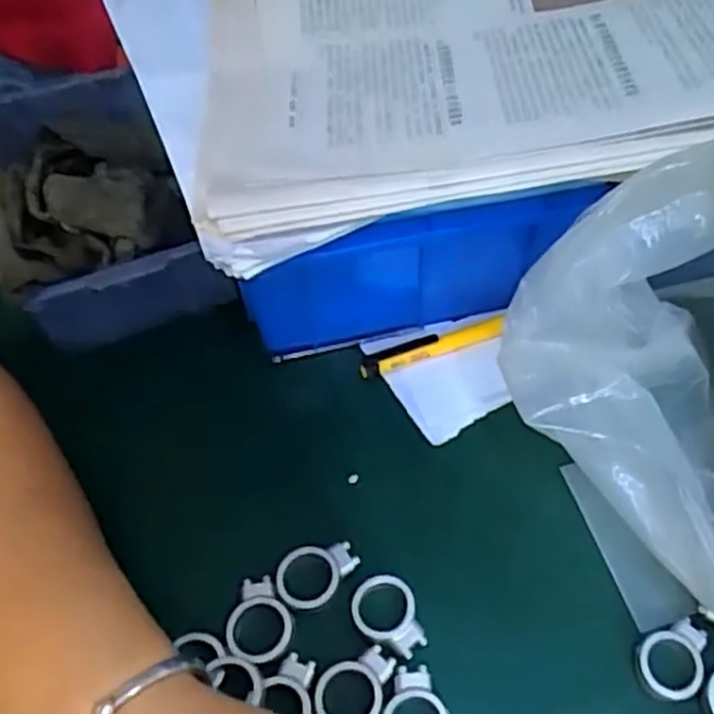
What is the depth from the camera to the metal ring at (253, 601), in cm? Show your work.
Opposite edges: (265, 575), (265, 663)
Physical size parallel to the image plane ≈ 3.5 cm
Apparent size = 663 − 575 = 88 px
Focal length ≈ 740 px
Distance = focal length × physical size ÷ apparent size = 740 × 3.5 ÷ 88 = 29.4 cm
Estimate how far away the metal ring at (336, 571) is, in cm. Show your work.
Opposite edges: (277, 565), (358, 565)
Physical size parallel to the image plane ≈ 3.4 cm
Apparent size = 358 − 277 = 81 px
Distance = focal length × physical size ÷ apparent size = 740 × 3.4 ÷ 81 = 31.1 cm
